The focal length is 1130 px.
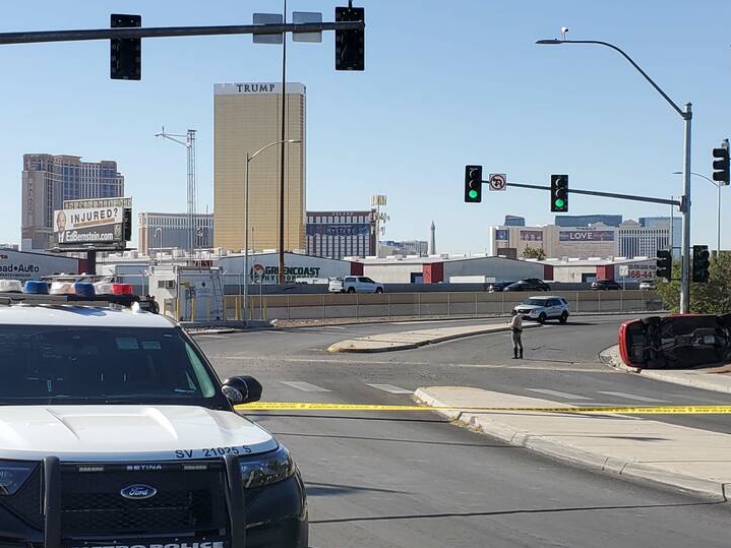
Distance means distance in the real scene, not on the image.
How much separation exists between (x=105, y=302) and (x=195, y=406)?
2.11 m

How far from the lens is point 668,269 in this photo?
132 ft

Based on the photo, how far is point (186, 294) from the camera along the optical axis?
54.2m

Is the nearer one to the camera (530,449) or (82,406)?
(82,406)

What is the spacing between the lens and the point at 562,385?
27664mm

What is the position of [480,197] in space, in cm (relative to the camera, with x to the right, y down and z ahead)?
(401, -266, 3959)

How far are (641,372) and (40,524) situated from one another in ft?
98.2

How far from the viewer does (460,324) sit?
58167 millimetres

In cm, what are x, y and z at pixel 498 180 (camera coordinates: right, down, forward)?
(494, -347, 4207)

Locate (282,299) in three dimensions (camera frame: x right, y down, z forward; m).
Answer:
(-4.58, 1.40, 62.24)

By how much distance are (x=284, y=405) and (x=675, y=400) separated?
10198 mm

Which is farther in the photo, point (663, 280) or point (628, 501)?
point (663, 280)

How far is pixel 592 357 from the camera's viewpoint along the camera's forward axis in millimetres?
39695

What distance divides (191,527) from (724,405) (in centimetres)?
2070

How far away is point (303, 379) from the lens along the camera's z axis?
2729cm

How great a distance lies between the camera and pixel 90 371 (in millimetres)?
7181

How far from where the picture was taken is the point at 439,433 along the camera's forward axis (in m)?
17.1

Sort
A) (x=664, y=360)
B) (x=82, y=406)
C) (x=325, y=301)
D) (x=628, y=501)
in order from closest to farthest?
(x=82, y=406) < (x=628, y=501) < (x=664, y=360) < (x=325, y=301)

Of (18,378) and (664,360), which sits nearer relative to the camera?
(18,378)

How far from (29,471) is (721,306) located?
3899 centimetres

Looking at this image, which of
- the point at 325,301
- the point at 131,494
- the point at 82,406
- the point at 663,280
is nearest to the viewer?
the point at 131,494

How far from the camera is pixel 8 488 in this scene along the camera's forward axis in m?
5.32

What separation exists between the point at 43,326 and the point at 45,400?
2.44 ft
